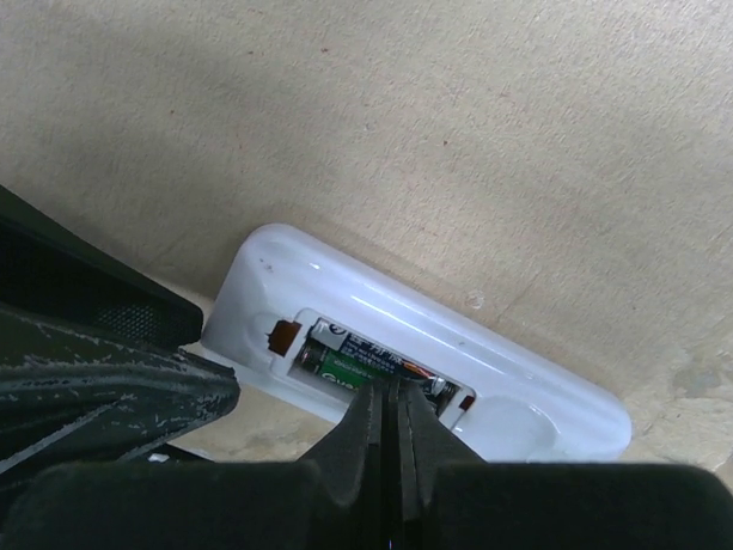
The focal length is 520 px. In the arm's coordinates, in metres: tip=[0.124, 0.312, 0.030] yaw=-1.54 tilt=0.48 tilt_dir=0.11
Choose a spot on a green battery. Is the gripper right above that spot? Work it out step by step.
Green battery: pixel (341, 370)
Where the gripper would land: (395, 353)
Error right in the image ≈ -0.015 m
Error up in the image ≈ 0.003 m
Image right, in the arm's axes = (cos(yaw), sin(yaw)) = (cos(-1.54), sin(-1.54)) = (0.031, -1.000)
Image up, in the arm's axes = (-sin(yaw), cos(yaw)) = (1.000, 0.031)
Move = error right × image right + error up × image up = -0.015 × (0.031, -1.000) + 0.003 × (1.000, 0.031) = (0.003, 0.015) m
Target = tip + move = (0.124, 0.312) + (0.003, 0.015) = (0.127, 0.327) m
Length of the move = √(0.003² + 0.015²) = 0.015 m
Lined up (within 0.02 m)? 0.015 < 0.02, so yes
